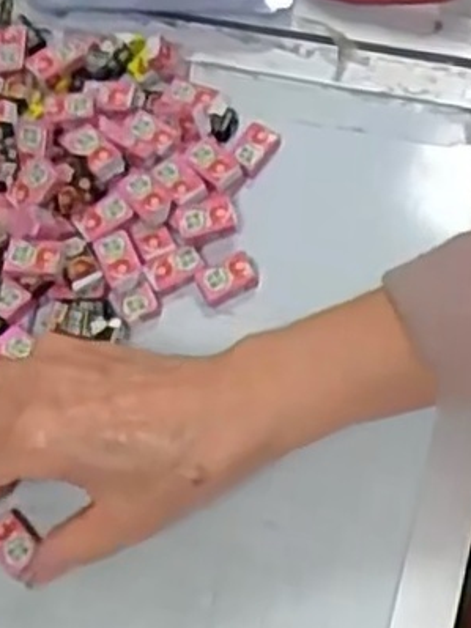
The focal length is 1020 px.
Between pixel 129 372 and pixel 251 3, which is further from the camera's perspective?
pixel 251 3

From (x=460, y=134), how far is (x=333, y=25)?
90 mm

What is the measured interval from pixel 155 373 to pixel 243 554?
8.7 cm

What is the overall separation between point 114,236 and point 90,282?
0.026 m

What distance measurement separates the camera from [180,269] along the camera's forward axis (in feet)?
1.555

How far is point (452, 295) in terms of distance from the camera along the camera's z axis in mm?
371

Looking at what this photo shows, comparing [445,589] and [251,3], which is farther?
[251,3]

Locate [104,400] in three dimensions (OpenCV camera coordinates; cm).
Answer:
(-4.8, 3.2, 38.0)

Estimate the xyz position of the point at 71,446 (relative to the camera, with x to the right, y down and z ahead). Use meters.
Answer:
(-0.059, 0.048, 0.374)

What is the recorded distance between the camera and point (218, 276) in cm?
46.9

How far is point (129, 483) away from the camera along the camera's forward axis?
376 millimetres

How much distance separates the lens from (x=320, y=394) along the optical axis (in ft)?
1.227

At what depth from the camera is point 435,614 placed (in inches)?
15.42

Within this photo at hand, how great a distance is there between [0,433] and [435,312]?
169 mm

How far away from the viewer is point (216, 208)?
475mm

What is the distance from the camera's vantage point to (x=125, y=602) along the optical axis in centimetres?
41.6

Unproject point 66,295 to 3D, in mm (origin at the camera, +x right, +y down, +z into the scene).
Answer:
(-77, -9, 475)

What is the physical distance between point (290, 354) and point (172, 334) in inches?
4.08

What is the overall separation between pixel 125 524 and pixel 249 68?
256mm

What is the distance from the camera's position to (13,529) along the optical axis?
1.410 ft
